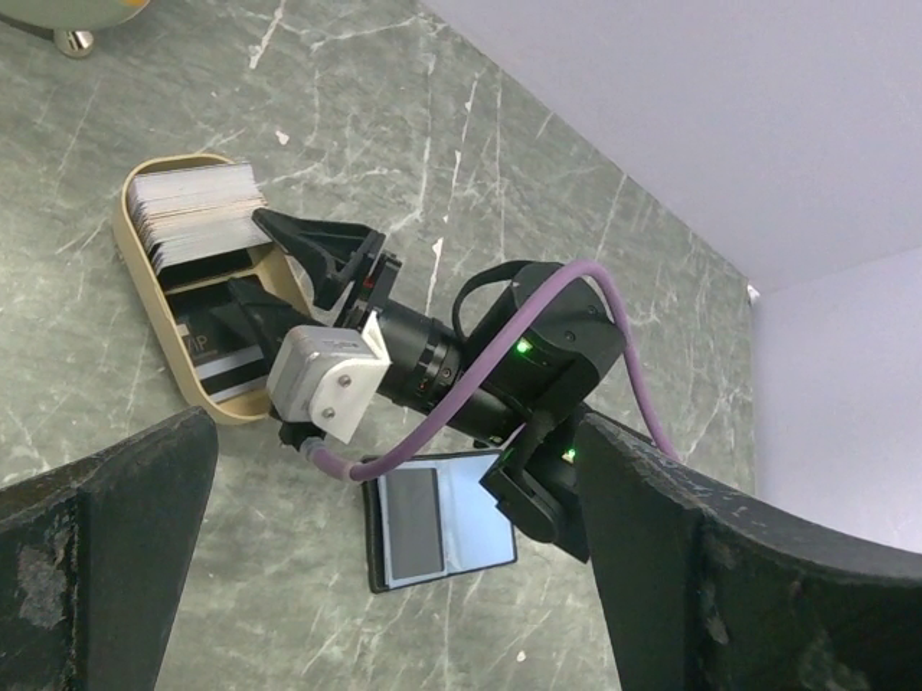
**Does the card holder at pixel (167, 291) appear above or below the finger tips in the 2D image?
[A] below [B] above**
[B] above

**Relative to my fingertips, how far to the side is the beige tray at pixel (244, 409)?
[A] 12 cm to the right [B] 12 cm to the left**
[B] 12 cm to the left

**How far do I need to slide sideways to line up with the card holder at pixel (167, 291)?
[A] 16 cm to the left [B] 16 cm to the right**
[A] 16 cm to the left

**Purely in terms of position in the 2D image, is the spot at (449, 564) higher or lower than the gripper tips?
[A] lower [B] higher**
[A] lower

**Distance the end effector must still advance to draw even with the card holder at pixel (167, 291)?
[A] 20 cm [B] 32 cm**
[A] 20 cm

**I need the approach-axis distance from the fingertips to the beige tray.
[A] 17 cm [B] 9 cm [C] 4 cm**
[A] 17 cm

